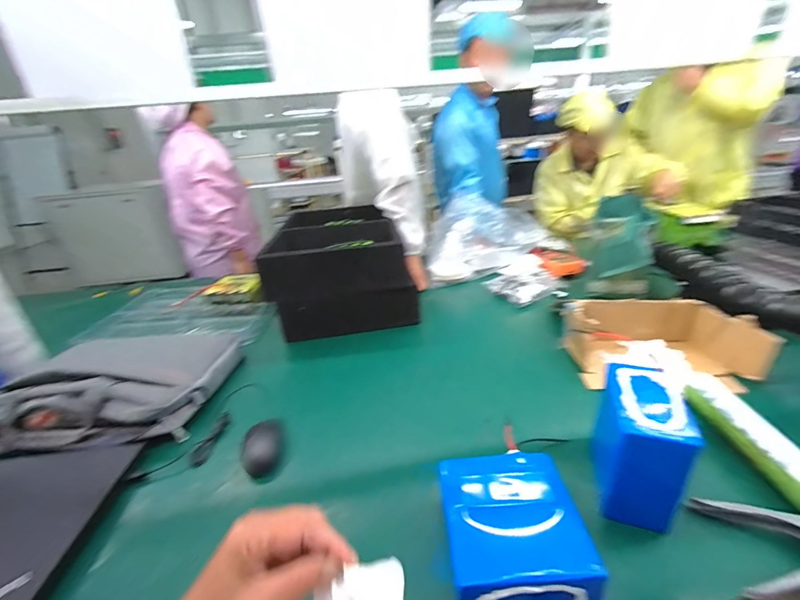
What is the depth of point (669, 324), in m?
0.675
